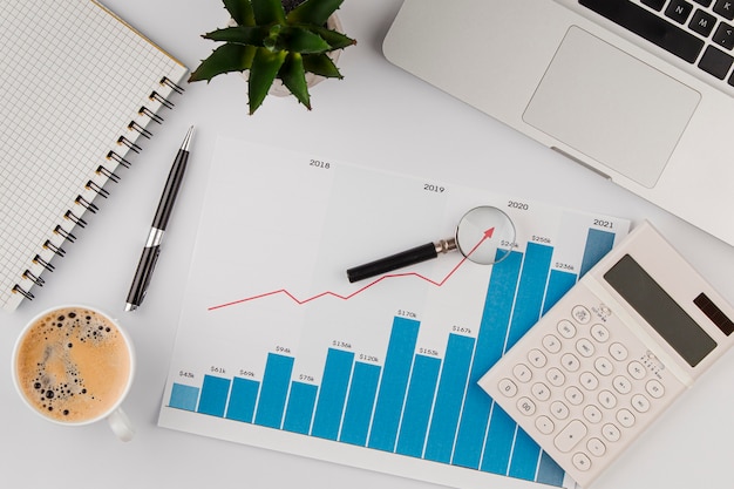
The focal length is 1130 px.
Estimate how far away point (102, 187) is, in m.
0.805
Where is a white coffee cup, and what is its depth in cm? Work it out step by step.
Location: (75, 367)
Opposite edges: (32, 319), (134, 435)
Size in the image = √((134 − 32)² + (435 − 319)²) = 154 px
Physical size ≈ 10.6 cm
Depth = focal length × physical size / size in the image = 1130 × 10.6 / 154 = 77.8 cm
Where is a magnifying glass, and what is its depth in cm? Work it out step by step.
Location: (468, 238)
Opposite edges: (347, 276), (514, 226)
Size in the image = √((514 − 347)² + (276 − 226)²) = 174 px
Physical size ≈ 12.4 cm
Depth = focal length × physical size / size in the image = 1130 × 12.4 / 174 = 80.5 cm
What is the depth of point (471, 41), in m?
0.784
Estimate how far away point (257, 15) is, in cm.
68.9
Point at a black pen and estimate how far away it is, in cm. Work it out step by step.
Location: (158, 226)
Opposite edges: (130, 308), (191, 126)
Size in the image = √((191 − 130)² + (308 − 126)²) = 192 px
Physical size ≈ 13.7 cm
Depth = focal length × physical size / size in the image = 1130 × 13.7 / 192 = 80.6 cm
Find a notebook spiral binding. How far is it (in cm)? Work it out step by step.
Location: (96, 187)
Opposite edges: (21, 294), (171, 81)
Size in the image = √((171 − 21)² + (294 − 81)²) = 261 px
Physical size ≈ 18.4 cm
Depth = focal length × physical size / size in the image = 1130 × 18.4 / 261 = 79.7 cm
